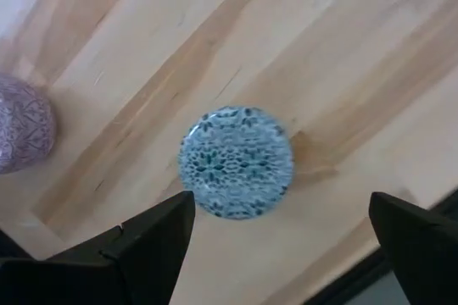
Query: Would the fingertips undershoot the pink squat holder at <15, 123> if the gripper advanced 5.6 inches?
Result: No
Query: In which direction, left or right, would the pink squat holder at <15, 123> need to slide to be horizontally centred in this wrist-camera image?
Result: Right
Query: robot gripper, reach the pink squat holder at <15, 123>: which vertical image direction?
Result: Up
